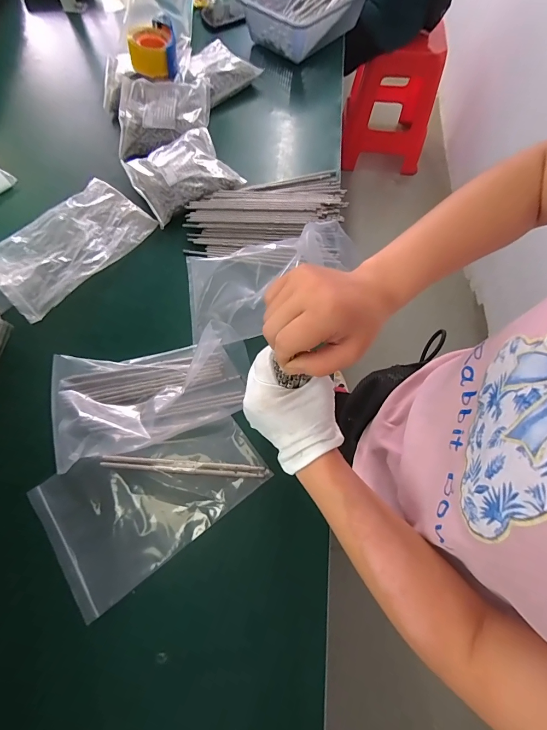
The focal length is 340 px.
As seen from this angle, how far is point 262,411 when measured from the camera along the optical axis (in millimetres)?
299

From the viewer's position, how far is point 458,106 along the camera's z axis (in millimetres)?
1455

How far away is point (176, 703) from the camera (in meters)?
0.612

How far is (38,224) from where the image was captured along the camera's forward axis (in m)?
0.648

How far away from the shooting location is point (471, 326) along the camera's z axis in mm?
1418

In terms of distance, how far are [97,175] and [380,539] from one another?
33.34 inches

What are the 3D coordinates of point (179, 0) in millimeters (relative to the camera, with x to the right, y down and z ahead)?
(-220, -851, 800)

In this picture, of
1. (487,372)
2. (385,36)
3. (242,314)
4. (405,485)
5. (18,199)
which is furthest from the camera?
(385,36)

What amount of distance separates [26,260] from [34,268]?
0.094 ft

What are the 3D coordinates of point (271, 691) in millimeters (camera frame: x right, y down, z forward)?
(-5, 710, 744)

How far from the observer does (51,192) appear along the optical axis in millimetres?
735

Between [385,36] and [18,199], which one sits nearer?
[18,199]

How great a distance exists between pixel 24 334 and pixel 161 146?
44.3cm

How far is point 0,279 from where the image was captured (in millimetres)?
597

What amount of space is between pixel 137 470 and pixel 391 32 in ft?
5.631

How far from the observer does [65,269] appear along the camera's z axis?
619mm

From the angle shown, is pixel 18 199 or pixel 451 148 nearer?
pixel 18 199

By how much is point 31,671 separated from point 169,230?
2.468 ft

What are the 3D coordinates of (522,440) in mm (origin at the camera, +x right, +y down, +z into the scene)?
(144, 43, 198)

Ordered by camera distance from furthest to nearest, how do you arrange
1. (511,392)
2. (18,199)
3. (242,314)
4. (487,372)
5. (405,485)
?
(18,199), (242,314), (405,485), (487,372), (511,392)

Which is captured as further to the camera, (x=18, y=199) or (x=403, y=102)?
(x=403, y=102)

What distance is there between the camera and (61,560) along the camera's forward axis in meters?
0.463

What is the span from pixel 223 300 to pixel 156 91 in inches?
19.85
